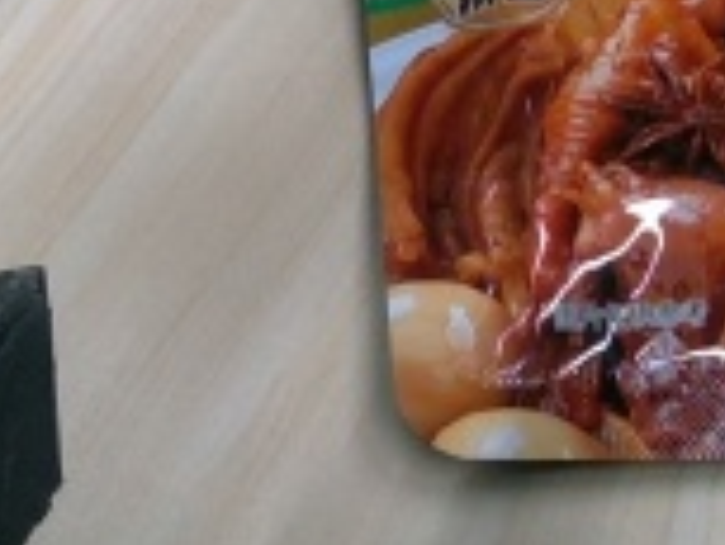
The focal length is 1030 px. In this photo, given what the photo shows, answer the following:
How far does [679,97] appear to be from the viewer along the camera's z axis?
176mm

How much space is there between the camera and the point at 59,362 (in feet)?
0.513

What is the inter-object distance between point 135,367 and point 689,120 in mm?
99

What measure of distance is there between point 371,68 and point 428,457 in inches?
2.81

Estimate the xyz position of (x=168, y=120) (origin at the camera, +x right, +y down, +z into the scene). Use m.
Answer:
(-0.034, -0.027, 0.181)

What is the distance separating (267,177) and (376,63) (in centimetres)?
2.9

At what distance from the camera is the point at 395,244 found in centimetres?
16.3

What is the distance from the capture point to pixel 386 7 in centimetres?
19.0

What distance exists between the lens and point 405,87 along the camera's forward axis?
18.1 centimetres

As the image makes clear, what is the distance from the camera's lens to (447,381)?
150 millimetres

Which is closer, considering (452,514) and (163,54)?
(452,514)

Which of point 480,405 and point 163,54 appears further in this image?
point 163,54

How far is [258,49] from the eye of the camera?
19.1 centimetres

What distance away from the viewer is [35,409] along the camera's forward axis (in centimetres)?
8.2

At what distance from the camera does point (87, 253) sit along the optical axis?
0.166 m

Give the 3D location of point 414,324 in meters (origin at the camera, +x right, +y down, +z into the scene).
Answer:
(0.008, 0.008, 0.155)

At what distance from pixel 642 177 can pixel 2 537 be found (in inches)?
4.71

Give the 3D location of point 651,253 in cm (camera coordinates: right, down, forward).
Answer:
(4.5, -0.3, 16.1)

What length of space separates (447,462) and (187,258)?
5.3cm

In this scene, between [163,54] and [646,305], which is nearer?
[646,305]
